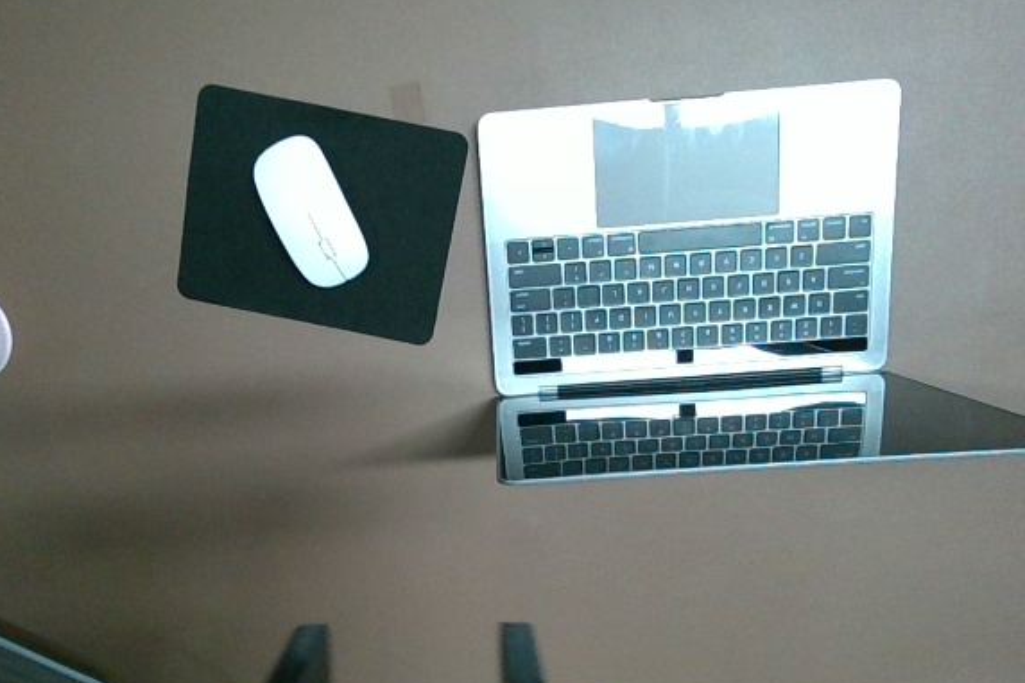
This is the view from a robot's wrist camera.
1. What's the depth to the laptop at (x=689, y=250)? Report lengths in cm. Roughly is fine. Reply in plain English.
The distance between the lens and the laptop at (x=689, y=250) is 52 cm.
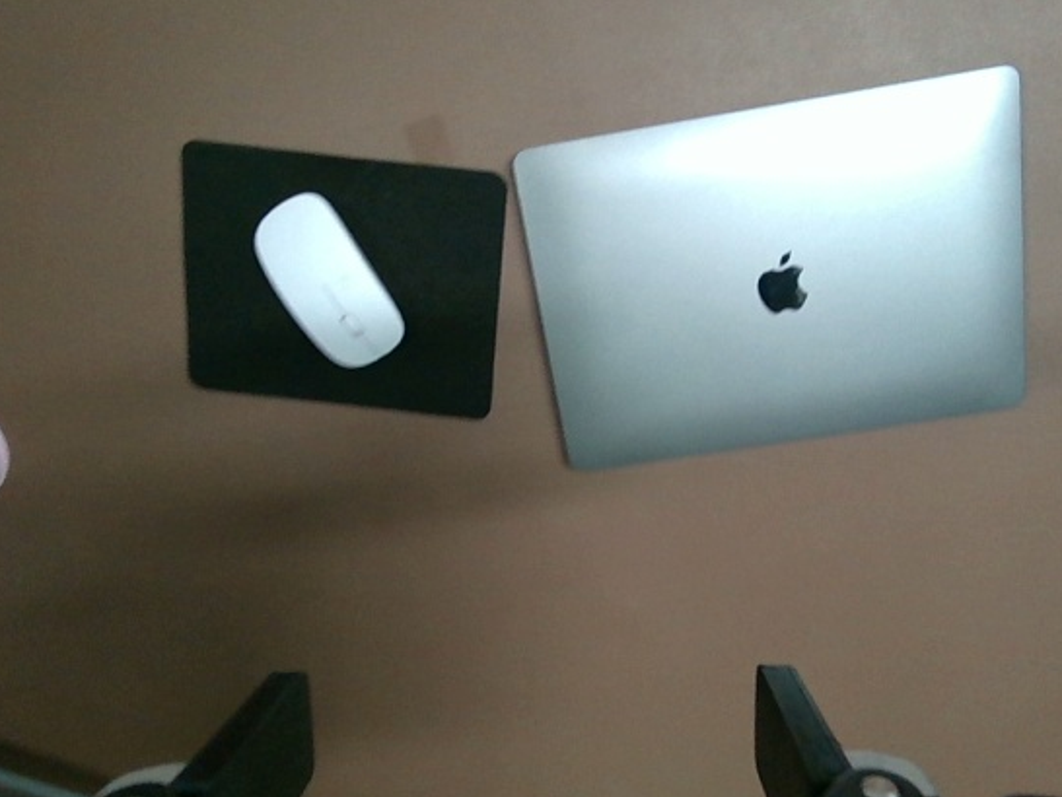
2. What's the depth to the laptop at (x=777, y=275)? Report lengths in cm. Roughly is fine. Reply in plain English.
The distance between the lens and the laptop at (x=777, y=275) is 47 cm.
